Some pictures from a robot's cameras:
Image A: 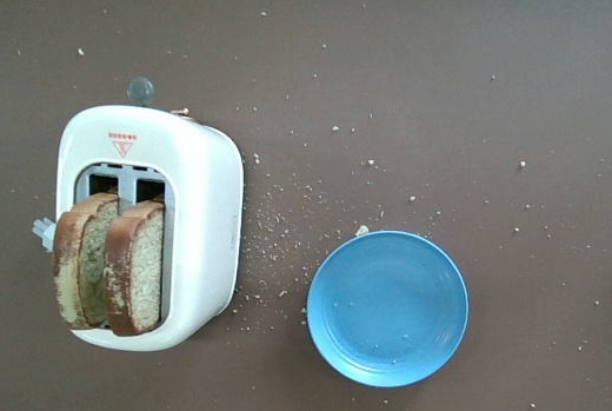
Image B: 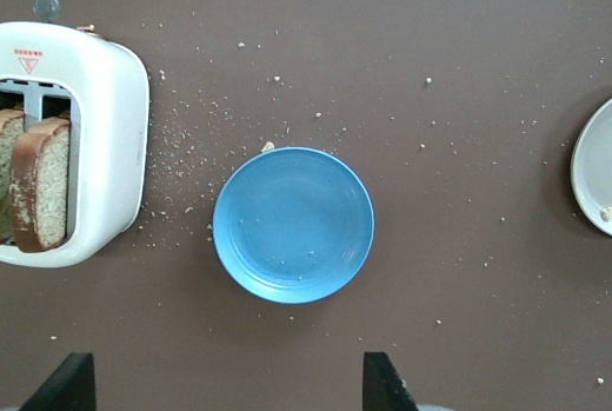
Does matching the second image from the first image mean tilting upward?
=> no
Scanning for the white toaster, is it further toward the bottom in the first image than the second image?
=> yes
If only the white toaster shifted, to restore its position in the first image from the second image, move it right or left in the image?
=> right
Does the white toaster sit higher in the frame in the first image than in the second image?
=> no
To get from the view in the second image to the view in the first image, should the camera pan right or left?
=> left
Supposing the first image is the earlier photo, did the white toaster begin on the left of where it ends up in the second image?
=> no
